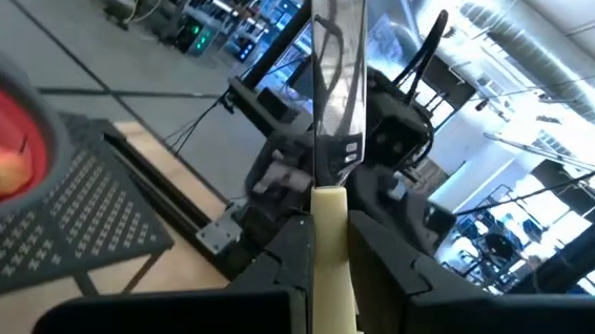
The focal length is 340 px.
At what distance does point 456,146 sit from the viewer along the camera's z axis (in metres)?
4.856

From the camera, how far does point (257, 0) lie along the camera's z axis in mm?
4811

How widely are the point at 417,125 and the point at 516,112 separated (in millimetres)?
5234

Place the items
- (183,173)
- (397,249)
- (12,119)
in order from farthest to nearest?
(183,173)
(12,119)
(397,249)

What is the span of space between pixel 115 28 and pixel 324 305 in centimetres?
439.1

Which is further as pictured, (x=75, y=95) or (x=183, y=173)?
(x=75, y=95)

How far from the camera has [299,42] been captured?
1104 millimetres

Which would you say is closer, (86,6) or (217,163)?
(217,163)

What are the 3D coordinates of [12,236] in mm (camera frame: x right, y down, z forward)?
(-217, 53, 258)

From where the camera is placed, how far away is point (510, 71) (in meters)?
4.218

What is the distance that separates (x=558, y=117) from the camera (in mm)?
4165

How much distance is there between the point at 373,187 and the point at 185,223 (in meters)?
0.450

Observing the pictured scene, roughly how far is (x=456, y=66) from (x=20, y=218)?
5287 mm

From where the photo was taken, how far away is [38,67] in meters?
2.212

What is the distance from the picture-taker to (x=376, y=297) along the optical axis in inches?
2.92

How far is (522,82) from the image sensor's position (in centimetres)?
428.5

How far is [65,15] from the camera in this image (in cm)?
308.7

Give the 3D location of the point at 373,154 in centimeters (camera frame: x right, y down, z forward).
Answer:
(6.3, -1.0, 28.2)

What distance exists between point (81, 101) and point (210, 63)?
3124 mm

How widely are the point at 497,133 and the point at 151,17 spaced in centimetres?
492.7

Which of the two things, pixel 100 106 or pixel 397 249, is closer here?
pixel 397 249

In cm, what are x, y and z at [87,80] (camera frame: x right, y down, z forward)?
(-155.8, -64.4, 251.3)

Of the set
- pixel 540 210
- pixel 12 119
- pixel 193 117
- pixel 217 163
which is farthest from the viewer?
pixel 540 210
